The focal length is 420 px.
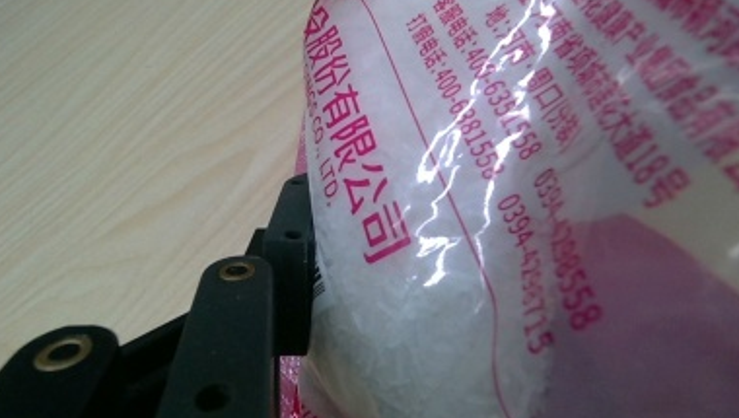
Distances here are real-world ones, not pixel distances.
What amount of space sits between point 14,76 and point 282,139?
0.21 meters

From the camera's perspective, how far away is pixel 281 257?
68 millimetres

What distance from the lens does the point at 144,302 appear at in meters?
0.14

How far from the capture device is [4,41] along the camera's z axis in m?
0.28

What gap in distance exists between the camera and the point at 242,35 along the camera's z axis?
20.4 centimetres

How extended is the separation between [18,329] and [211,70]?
0.434ft

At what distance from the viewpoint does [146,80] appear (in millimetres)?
208

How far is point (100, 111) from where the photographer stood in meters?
0.21

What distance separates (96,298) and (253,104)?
0.10m

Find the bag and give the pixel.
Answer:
[487, 216]

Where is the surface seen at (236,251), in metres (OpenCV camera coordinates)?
(-0.046, 0.015, 0.144)

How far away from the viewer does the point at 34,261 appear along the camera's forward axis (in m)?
0.17

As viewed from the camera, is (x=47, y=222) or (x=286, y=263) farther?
(x=47, y=222)

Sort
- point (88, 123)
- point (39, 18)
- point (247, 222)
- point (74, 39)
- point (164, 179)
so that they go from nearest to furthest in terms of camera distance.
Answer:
1. point (247, 222)
2. point (164, 179)
3. point (88, 123)
4. point (74, 39)
5. point (39, 18)

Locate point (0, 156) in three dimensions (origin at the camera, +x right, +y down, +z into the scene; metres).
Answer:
(-0.192, -0.027, 0.212)

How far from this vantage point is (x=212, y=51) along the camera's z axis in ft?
0.67

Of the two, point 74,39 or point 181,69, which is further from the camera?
point 74,39

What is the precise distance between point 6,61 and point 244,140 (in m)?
0.22
